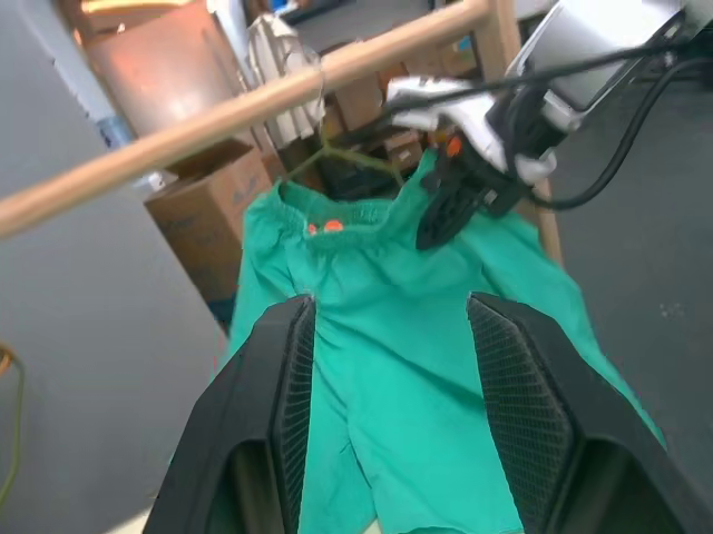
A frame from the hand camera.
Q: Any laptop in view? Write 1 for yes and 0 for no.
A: 0
Q: Where in the image can you see a wooden rail?
A: (234, 111)
Q: What's the distance from my viewpoint to the spot at (156, 168) in m?
A: ~0.322 meters
